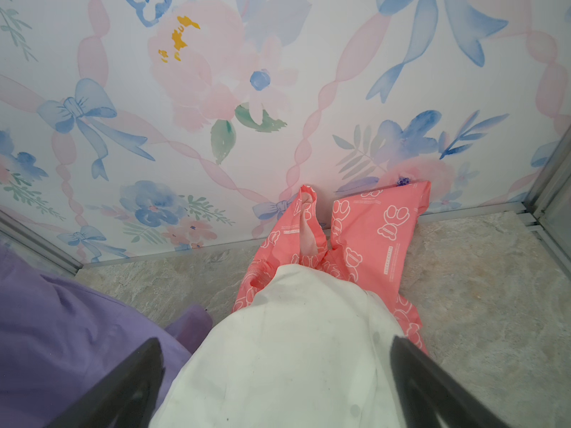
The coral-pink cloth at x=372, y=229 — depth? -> 418 mm, roughly.
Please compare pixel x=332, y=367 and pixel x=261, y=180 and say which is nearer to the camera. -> Looks like pixel x=332, y=367.
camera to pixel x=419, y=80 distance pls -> 362 mm from the camera.
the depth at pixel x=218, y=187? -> 512 mm.
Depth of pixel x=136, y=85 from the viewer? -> I'd estimate 372 mm.
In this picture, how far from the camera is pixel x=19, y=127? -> 420 mm, roughly.
